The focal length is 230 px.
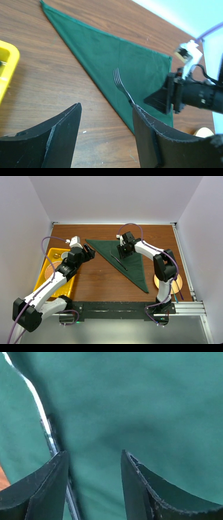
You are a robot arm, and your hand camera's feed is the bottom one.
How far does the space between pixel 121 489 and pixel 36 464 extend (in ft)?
0.249

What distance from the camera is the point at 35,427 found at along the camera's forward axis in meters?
0.182

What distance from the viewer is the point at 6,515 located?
0.161 feet

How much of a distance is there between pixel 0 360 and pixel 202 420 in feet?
0.499

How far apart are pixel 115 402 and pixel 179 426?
49 millimetres

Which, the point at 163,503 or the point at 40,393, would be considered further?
the point at 40,393

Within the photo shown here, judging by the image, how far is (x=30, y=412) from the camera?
0.580 ft

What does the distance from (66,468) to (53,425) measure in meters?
0.050

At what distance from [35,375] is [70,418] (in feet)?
0.133

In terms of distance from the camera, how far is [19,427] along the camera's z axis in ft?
0.602

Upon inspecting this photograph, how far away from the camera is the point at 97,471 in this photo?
195 mm

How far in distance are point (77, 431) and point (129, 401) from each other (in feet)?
0.154

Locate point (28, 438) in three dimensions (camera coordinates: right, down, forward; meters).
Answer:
(-0.069, 0.002, 0.187)

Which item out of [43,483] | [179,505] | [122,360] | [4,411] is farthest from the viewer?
[4,411]

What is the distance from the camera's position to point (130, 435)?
17.8 cm

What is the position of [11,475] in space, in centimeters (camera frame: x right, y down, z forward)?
(-9.0, 3.6, 20.4)

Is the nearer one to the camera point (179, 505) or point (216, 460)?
point (179, 505)

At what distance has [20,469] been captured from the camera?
0.200 meters

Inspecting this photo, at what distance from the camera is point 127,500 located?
123 mm

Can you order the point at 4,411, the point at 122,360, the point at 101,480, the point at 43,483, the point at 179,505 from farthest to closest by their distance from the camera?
the point at 101,480, the point at 4,411, the point at 122,360, the point at 43,483, the point at 179,505

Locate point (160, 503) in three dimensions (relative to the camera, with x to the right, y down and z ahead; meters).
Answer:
(0.014, 0.019, 0.068)

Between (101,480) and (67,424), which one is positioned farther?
(101,480)

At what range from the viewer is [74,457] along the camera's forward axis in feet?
0.626
